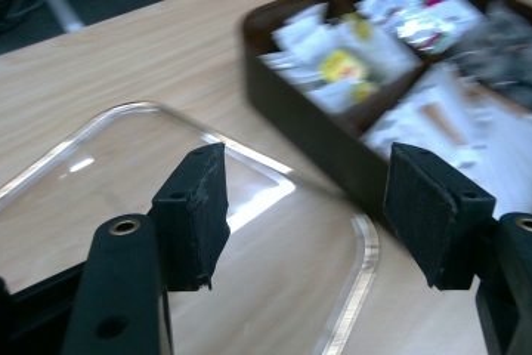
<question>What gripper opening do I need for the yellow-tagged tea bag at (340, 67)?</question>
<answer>About 3.3 centimetres</answer>
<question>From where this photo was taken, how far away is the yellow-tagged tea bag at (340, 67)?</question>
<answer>About 25.5 centimetres</answer>
